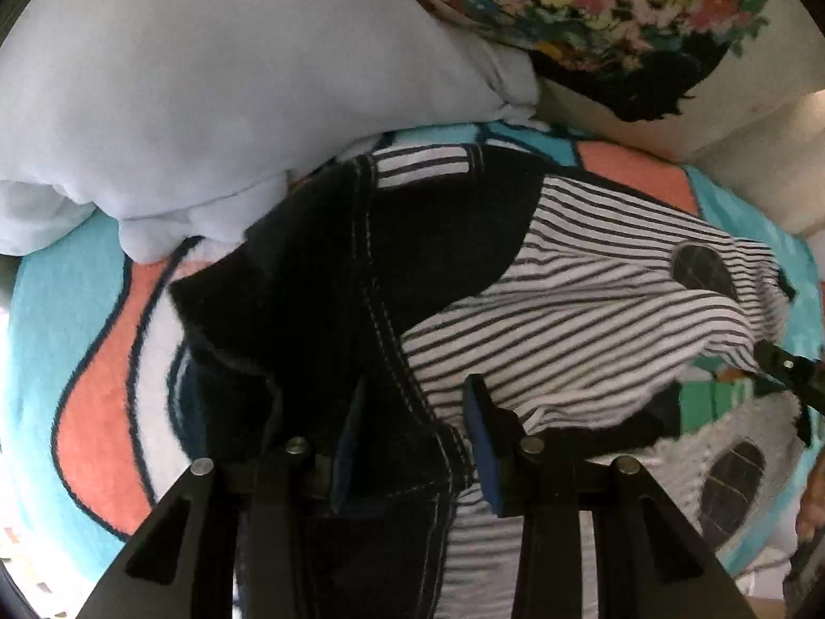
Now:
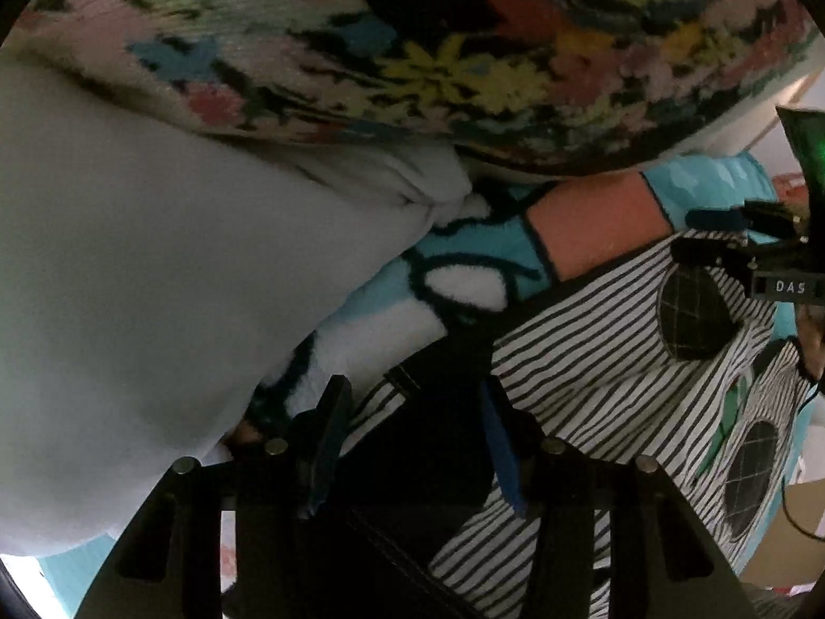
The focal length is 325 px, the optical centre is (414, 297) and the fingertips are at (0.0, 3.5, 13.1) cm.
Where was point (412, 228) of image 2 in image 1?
[487, 105]
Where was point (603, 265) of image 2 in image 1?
[627, 188]
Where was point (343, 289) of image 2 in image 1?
[434, 114]
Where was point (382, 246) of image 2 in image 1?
[465, 99]
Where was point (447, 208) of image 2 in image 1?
[517, 111]
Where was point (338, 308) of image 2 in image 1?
[423, 126]
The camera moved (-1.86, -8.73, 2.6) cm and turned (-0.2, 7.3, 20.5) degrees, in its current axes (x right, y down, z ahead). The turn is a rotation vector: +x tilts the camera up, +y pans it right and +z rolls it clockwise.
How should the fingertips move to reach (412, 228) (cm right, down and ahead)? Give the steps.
Same point in image 1: (487, 105)
Lens distortion: too large to triangulate
Estimated depth ≈ 13.6 cm
Right of the camera = (x − centre x) × depth ÷ focal length = (412 − 414) × 13.6 ÷ 325 = -0.1 cm
Down from the camera = (y − centre y) × depth ÷ focal length = (228 − 297) × 13.6 ÷ 325 = -2.9 cm
From the fingertips = (right, down, depth) − fingertips = (-0.1, -2.9, 13.6) − (0.0, 3.5, 13.1) = (-0.1, -6.4, 0.5) cm
Would closing now pinch that exact spot? no
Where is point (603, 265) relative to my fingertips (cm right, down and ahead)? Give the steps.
Same point in image 1: (627, 188)
Lens distortion: too large to triangulate
Estimated depth ≈ 15.9 cm
Right of the camera ≈ 10.6 cm
Down from the camera ≈ -1.8 cm
From the fingertips = (right, down, depth) − fingertips = (10.6, -1.8, 15.9) − (0.0, 3.5, 13.1) = (10.6, -5.3, 2.8) cm
Would closing now pinch that exact spot? no
